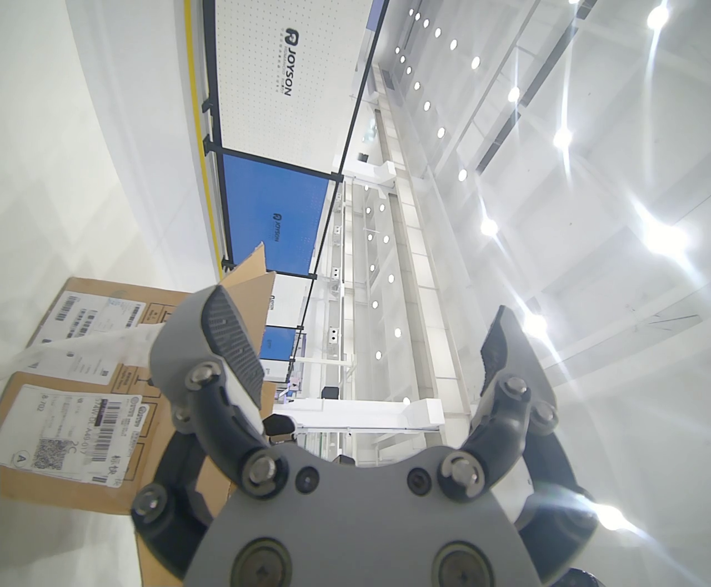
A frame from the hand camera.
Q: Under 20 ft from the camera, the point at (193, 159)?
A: Yep.
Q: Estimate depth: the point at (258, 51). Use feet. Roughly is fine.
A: 6 ft.
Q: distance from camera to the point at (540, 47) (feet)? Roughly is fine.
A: 13 ft.
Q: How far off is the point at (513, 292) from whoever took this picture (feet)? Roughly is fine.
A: 16 ft.
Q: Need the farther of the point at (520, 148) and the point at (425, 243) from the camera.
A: The point at (425, 243).
